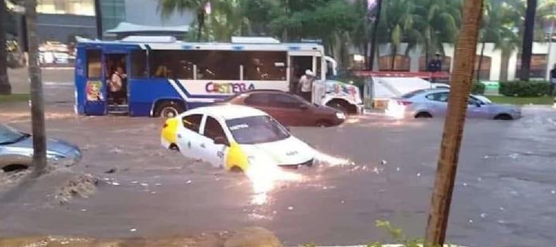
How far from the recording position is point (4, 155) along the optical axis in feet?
31.5

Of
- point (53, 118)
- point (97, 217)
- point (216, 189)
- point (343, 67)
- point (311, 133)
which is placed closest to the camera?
point (97, 217)

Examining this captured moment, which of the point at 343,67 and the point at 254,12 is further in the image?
the point at 343,67

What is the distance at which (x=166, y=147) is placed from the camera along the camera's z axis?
1228cm

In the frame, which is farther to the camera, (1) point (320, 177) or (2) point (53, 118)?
(2) point (53, 118)

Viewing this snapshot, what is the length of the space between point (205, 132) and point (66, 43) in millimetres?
48800

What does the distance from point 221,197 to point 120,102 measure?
13541 millimetres

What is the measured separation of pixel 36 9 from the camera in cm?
943

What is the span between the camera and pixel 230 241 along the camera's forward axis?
455 centimetres

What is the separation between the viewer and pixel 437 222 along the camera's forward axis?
4135 millimetres

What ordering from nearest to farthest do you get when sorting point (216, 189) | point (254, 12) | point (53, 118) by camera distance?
point (216, 189) → point (53, 118) → point (254, 12)

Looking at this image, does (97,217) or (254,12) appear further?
(254,12)

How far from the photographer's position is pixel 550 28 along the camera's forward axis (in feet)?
202

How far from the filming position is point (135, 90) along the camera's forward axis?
20521 millimetres

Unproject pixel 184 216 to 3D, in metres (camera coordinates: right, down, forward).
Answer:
(-1.21, 1.20, 7.40)

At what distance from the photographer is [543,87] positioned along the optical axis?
29.2 meters

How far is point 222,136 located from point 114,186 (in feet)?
7.25

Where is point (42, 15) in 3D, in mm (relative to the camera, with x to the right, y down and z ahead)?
(-23293, -10714, 56048)

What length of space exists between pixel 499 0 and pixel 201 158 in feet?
157

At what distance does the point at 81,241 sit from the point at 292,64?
640 inches

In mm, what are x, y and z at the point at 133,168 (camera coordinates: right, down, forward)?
(-2874, 906, 11331)

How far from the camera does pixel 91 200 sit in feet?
27.0

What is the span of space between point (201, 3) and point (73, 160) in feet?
69.1
